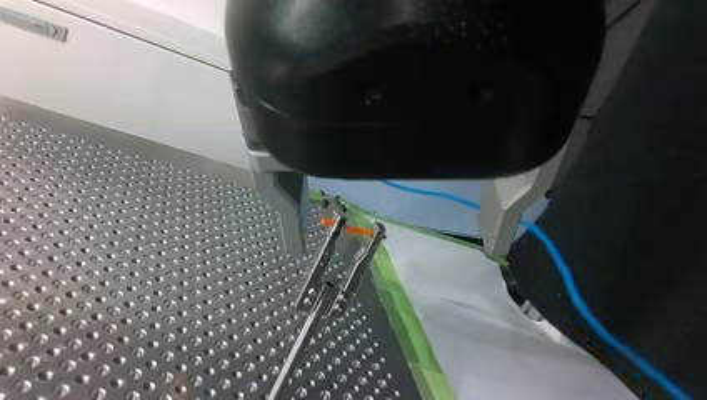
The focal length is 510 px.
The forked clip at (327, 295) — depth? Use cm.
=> About 29.2 centimetres
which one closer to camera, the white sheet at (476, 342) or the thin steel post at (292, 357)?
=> The thin steel post
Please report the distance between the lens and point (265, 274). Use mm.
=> About 511 millimetres
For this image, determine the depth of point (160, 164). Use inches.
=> About 24.7 inches
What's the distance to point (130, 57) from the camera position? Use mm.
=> About 1029 millimetres
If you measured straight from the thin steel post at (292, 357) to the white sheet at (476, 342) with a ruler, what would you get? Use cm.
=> About 34.0 centimetres
